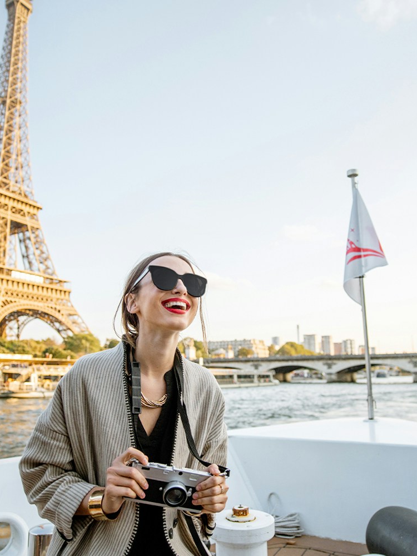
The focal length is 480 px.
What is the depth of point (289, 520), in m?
2.744
